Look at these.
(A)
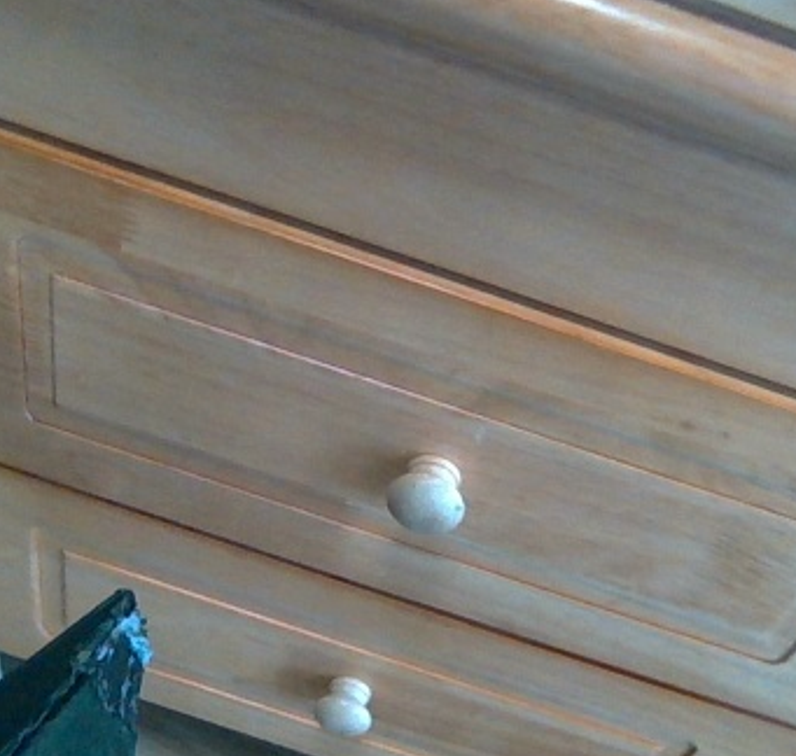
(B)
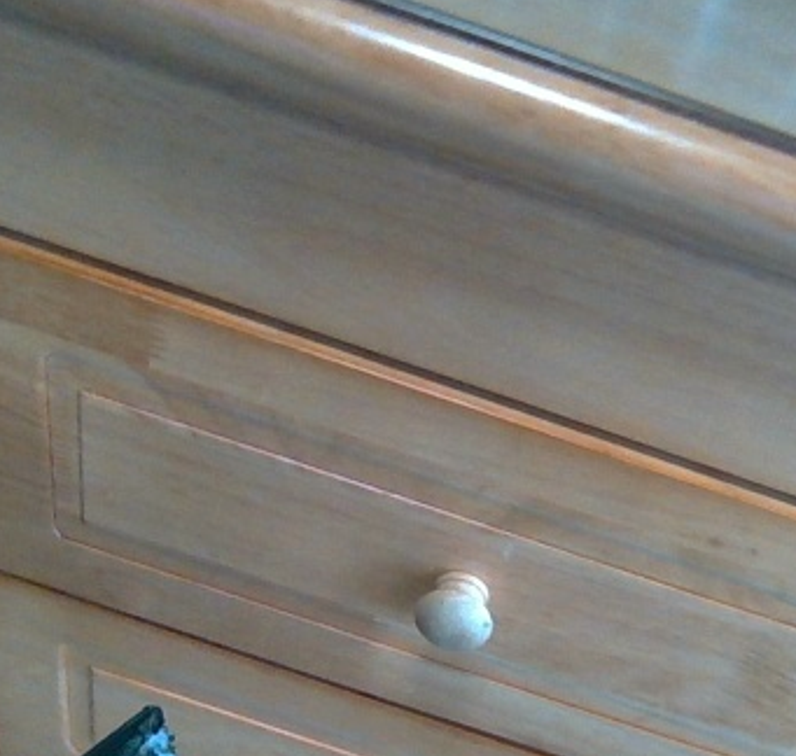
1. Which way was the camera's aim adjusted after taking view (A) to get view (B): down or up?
Up.
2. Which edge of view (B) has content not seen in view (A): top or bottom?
Top.
